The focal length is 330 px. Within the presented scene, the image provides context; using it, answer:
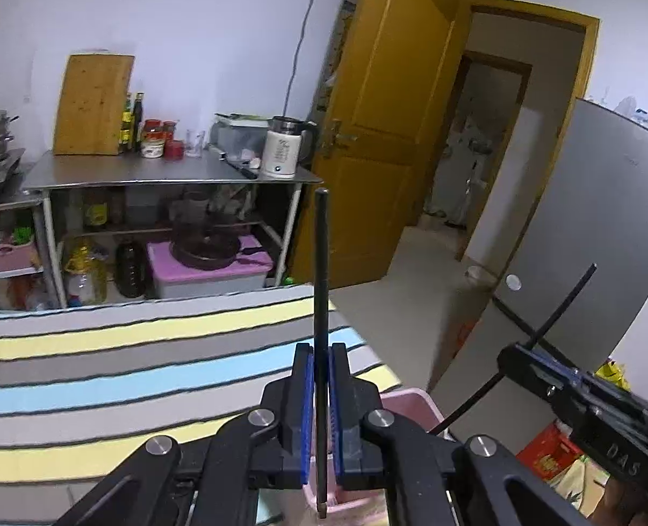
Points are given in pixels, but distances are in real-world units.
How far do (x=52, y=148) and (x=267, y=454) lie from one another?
5.279ft

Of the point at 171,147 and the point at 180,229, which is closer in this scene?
the point at 171,147

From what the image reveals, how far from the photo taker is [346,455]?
0.072 meters

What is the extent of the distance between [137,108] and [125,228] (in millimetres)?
534

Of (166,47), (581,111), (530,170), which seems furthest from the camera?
(530,170)

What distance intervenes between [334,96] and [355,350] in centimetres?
116.0

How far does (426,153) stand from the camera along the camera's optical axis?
6.110 feet

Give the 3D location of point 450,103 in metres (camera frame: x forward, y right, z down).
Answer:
(2.938, 1.300, -1.639)

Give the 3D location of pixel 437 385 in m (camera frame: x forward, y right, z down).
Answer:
(1.301, 0.489, 0.529)

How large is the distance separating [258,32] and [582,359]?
1.880 meters

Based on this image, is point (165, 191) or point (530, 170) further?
point (530, 170)

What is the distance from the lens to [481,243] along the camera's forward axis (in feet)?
9.309

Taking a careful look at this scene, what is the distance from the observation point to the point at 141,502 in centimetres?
4.6

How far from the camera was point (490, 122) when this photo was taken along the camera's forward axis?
3147 mm

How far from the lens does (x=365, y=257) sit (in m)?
2.057

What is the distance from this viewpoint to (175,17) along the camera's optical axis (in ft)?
3.404

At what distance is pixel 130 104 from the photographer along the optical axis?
1.134m

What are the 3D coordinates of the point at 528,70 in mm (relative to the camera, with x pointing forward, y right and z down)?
(2083, 1763, -1672)

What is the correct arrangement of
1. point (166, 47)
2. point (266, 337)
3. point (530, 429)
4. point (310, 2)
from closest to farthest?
point (266, 337) < point (530, 429) < point (166, 47) < point (310, 2)

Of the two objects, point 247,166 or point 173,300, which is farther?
point 247,166

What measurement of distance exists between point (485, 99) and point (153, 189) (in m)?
3.314

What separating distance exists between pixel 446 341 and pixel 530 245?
1052 mm

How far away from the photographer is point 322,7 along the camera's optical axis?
4.400ft
